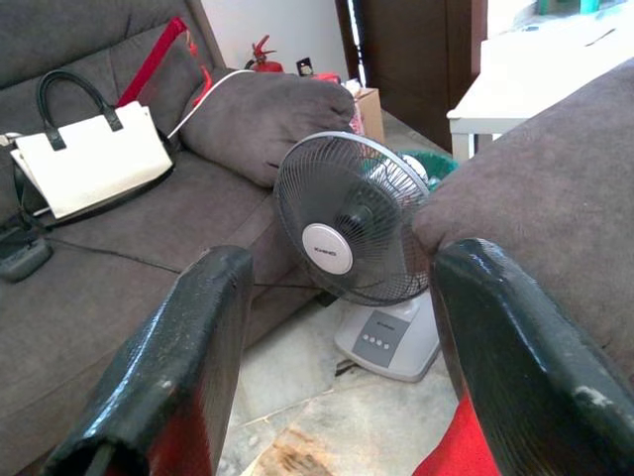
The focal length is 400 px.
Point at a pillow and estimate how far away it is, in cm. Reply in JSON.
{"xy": [252, 119], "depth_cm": 85.0}
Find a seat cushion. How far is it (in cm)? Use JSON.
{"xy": [547, 192], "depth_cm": 40.8}
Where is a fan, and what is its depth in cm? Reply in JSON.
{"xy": [349, 197], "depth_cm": 64.1}
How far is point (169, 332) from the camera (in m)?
0.063
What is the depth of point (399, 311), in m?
0.960
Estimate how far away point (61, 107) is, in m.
0.976
